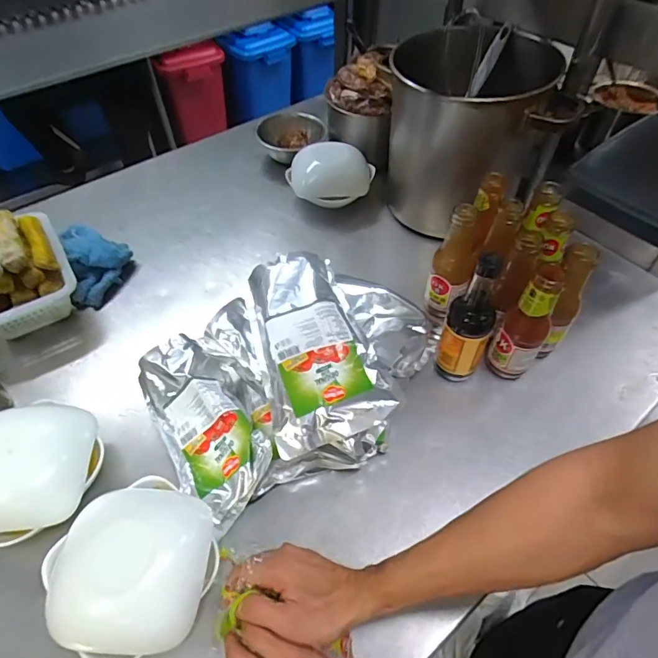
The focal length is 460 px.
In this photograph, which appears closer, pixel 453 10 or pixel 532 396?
pixel 532 396

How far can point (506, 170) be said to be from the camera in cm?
82.5

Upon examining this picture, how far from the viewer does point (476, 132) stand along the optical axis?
27.10 inches

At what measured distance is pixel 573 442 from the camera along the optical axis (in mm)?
608

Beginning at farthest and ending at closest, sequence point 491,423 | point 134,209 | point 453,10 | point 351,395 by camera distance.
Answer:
point 134,209 > point 453,10 > point 491,423 > point 351,395

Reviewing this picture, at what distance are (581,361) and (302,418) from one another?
17.18 inches

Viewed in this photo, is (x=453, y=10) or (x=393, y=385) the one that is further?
(x=453, y=10)

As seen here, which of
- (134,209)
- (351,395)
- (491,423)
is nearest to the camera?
(351,395)

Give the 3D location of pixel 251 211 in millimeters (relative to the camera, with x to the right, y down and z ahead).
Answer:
(-152, -231, 904)

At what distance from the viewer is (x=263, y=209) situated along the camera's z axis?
905 mm

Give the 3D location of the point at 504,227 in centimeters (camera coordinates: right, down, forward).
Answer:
(23.5, -13.6, 61.5)

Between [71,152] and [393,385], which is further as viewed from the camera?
[71,152]

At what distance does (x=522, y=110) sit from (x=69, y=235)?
2.455 feet

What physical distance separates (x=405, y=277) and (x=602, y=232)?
14.04 inches

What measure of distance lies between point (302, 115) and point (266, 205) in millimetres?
234

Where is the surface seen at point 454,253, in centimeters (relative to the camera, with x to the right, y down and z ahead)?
(17.4, -10.5, 64.0)

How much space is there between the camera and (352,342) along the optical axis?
22.29 inches

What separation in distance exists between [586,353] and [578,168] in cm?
36.5

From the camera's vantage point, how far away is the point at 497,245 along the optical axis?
639 millimetres

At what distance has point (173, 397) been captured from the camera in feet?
1.938

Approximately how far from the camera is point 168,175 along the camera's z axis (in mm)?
945

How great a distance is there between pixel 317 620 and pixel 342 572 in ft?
0.164

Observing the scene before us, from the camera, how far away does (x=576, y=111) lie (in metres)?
0.668
